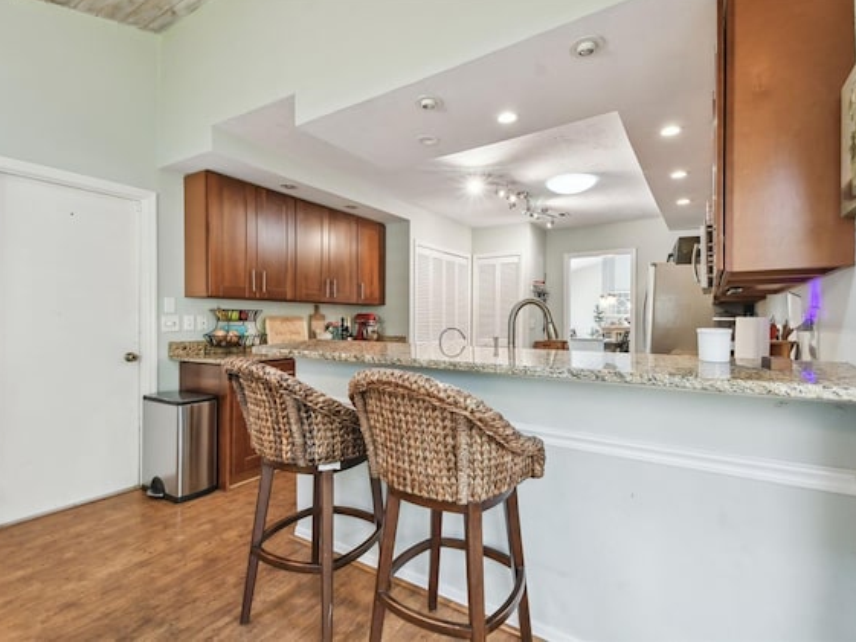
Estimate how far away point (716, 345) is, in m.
1.38
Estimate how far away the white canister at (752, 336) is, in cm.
157.7
